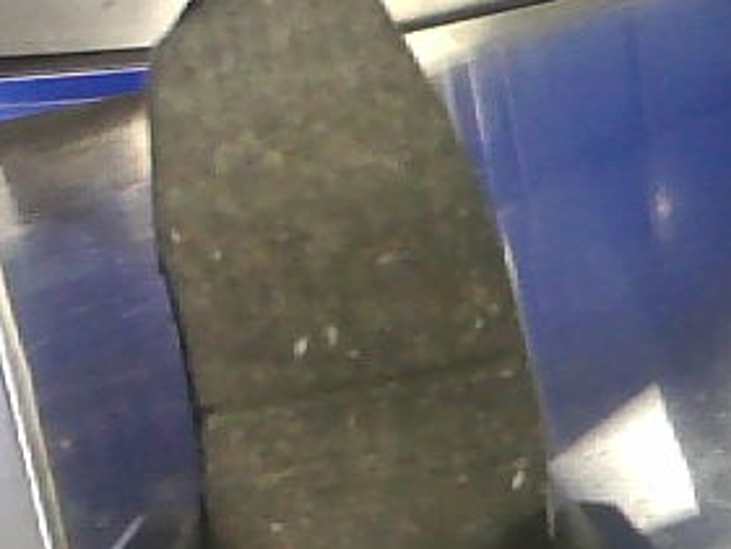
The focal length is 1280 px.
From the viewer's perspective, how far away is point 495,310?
118mm

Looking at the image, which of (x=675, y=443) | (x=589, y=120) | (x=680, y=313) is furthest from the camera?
(x=589, y=120)

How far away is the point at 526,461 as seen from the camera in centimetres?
11.9

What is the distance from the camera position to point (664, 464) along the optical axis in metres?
0.41

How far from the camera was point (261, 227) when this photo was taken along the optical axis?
0.12 m

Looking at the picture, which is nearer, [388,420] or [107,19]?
[388,420]

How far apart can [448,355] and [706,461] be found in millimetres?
321

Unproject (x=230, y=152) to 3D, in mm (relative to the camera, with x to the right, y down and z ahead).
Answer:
(-12, -11, 116)

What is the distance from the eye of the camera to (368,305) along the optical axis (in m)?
0.12

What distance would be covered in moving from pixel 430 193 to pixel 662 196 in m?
0.44

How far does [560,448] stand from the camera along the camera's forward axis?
422 millimetres

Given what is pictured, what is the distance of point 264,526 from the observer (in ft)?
0.38

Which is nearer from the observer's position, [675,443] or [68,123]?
[675,443]

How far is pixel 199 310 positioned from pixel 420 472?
0.03m

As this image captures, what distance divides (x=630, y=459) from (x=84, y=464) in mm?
180

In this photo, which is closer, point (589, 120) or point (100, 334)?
point (100, 334)

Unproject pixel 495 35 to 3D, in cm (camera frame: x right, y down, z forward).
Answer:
(6.8, -12.6, 67.0)

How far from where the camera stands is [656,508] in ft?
1.31

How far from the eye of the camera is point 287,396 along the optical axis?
116mm

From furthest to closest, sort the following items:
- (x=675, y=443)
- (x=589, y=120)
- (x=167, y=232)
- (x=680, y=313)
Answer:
(x=589, y=120) > (x=680, y=313) > (x=675, y=443) > (x=167, y=232)

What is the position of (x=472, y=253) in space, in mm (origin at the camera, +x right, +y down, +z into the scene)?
(10, -2, 117)

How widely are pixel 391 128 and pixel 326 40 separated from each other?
0.035 feet
